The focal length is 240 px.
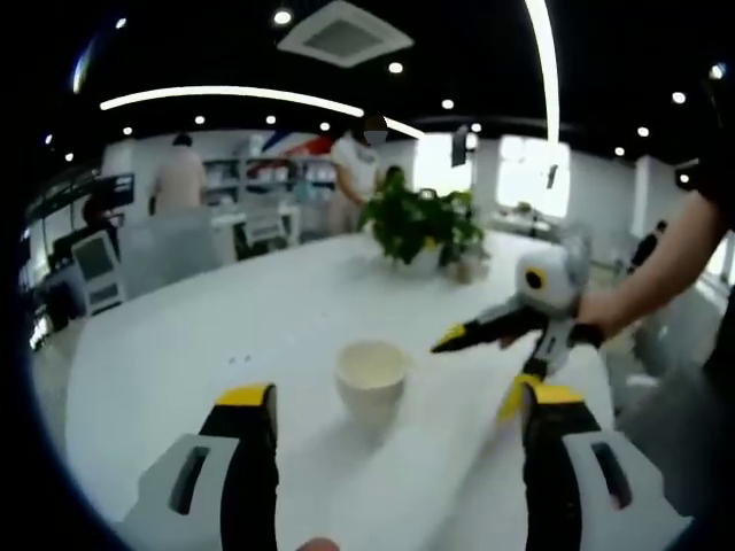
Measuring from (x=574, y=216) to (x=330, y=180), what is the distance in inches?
212.54

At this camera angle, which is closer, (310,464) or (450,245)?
(310,464)

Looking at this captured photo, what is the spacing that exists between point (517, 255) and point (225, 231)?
268.6cm

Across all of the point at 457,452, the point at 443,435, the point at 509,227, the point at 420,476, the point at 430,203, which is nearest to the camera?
the point at 420,476

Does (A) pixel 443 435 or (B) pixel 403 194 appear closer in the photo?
(A) pixel 443 435

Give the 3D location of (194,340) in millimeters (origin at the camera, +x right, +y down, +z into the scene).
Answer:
(-415, 120, 373)

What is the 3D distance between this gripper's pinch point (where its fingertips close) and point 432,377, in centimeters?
26.4

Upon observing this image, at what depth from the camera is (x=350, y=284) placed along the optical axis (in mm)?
695

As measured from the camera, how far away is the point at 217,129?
3150mm

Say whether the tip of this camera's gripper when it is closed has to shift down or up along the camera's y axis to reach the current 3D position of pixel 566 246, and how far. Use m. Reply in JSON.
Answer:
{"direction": "up", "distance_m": 0.091}

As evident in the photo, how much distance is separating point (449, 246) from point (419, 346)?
1.444 ft

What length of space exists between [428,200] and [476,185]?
4.981 m

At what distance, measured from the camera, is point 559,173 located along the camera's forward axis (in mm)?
3777

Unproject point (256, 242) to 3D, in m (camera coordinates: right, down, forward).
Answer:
(-1.564, -0.454, 2.452)

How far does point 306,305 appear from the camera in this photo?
1.829 feet

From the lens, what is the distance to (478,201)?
4.981 m

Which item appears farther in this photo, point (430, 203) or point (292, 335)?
point (430, 203)

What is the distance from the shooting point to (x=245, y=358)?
1.176ft

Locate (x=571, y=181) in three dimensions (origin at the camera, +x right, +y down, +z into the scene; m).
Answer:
(3.593, -2.038, 3.678)

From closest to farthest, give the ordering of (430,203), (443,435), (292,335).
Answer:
(443,435), (292,335), (430,203)

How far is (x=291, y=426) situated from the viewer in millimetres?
252

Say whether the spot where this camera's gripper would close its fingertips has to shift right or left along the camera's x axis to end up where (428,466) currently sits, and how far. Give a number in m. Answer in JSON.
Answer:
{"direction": "right", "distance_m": 0.042}

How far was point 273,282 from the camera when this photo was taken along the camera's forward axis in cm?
67.4

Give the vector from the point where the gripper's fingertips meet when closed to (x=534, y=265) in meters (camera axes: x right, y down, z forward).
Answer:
(0.151, -0.068, 0.103)

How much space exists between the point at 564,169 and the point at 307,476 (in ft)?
18.350

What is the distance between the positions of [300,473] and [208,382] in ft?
0.728

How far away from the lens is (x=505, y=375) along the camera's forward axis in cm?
35.7
